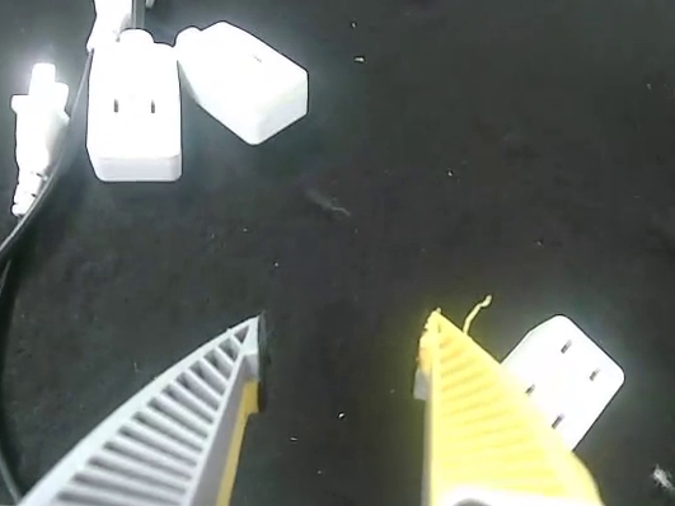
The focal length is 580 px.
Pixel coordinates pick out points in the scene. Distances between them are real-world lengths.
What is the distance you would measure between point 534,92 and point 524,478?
231 millimetres

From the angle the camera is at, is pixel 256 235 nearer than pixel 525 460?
No

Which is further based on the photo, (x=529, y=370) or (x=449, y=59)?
(x=449, y=59)

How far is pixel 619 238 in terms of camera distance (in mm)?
244

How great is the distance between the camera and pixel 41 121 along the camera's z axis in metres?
0.20

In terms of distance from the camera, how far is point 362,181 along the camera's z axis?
23.4 cm

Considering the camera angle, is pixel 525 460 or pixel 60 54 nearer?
pixel 525 460

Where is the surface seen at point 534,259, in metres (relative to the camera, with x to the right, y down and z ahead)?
(0.078, 0.003, 0.231)

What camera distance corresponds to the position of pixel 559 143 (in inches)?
10.41

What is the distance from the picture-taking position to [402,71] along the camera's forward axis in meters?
0.27

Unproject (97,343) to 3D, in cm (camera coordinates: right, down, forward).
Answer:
(-7.7, 2.9, 18.4)

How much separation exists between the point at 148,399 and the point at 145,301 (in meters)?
0.10

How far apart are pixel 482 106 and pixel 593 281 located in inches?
3.66

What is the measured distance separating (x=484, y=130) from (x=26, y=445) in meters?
0.21

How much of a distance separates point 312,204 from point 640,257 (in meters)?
0.14

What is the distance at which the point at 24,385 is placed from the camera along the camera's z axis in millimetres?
174

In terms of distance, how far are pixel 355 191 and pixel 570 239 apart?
90 millimetres

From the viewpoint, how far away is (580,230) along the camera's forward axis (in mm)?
242

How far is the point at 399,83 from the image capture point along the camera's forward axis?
0.27m

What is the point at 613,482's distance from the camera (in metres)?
0.19

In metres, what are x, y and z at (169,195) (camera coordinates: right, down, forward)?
(-0.063, -0.022, 0.215)

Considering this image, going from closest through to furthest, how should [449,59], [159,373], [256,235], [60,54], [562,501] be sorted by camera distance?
1. [562,501]
2. [159,373]
3. [256,235]
4. [60,54]
5. [449,59]

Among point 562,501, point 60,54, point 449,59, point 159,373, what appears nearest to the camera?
point 562,501
